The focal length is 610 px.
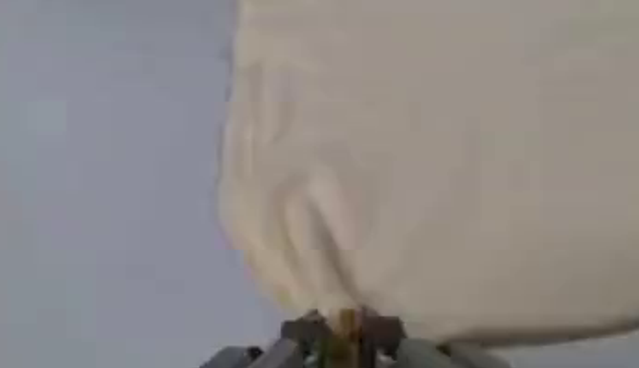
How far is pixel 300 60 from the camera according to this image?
1.373 ft

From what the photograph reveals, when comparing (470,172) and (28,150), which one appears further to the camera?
(28,150)

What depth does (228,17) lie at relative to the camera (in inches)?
19.25

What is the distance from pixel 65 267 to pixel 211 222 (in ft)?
0.224

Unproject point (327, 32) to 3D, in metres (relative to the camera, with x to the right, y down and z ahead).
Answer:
(0.006, -0.112, 0.451)

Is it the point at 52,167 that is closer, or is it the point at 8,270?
the point at 8,270

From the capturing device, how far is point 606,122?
335 mm

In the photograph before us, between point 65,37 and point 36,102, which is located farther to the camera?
point 65,37

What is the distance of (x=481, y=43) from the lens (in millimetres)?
422

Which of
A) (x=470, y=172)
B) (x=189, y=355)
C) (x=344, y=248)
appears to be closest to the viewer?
(x=189, y=355)

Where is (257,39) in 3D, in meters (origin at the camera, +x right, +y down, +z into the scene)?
(-0.046, -0.106, 0.446)

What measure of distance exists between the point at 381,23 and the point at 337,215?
0.221m

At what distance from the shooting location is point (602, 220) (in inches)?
10.79

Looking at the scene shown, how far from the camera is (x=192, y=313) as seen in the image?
0.247 m

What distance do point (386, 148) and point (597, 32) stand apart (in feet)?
0.663

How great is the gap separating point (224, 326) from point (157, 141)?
5.77 inches

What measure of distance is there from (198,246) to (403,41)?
23.0 centimetres

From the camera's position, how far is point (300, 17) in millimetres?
475

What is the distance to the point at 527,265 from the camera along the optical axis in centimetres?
25.5

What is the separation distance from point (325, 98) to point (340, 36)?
0.300 ft

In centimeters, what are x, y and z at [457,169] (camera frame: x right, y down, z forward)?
(6.9, -0.7, 30.9)

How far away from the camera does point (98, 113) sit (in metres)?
0.381

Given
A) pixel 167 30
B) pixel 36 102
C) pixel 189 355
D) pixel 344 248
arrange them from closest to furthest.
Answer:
pixel 189 355, pixel 344 248, pixel 36 102, pixel 167 30
